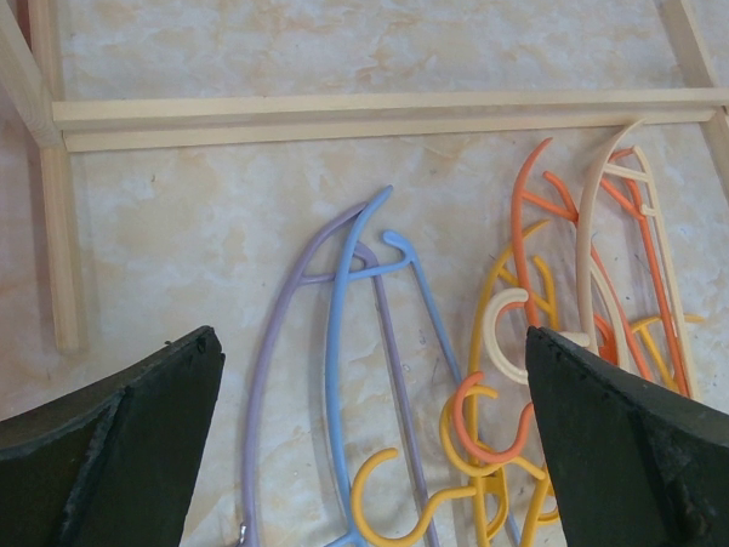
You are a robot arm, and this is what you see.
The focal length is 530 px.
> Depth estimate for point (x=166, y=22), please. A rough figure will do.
That's 15 inches.
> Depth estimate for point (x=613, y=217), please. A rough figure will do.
That's 18 inches.
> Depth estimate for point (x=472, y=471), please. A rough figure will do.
That's 13 inches.
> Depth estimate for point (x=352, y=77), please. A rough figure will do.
That's 17 inches.
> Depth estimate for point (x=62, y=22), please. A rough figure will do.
That's 14 inches.
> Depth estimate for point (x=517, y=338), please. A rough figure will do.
That's 16 inches.
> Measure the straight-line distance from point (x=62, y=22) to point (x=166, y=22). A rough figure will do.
They're about 3 inches apart.
